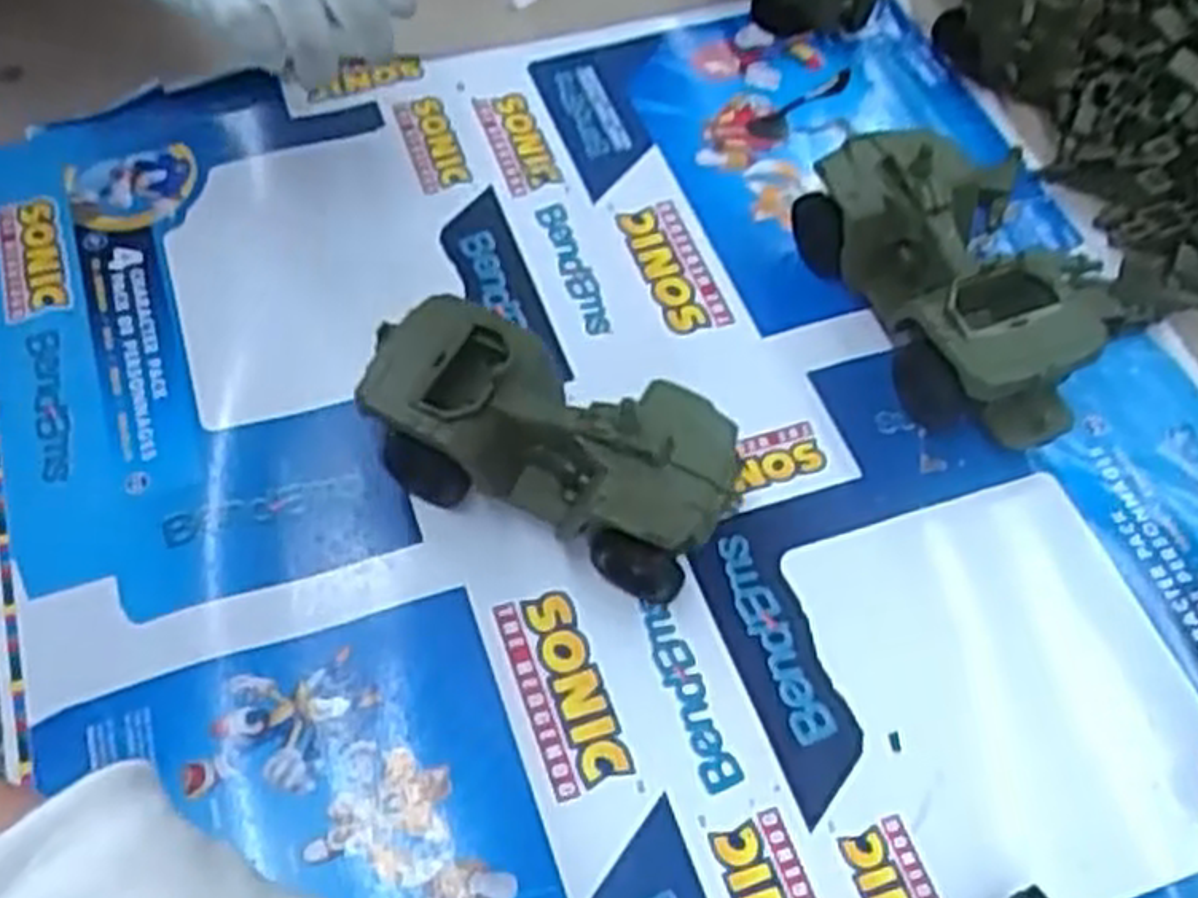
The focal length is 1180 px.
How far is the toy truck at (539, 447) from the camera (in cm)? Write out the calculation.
Endpoints: (369, 361), (723, 521)
Real span ≈ 18.7 cm
Apparent span = √((723 − 369)² + (521 − 361)²) = 388 px
Depth = focal length × real span ÷ apparent span = 1180 × 18.7 ÷ 388 = 56.9 cm
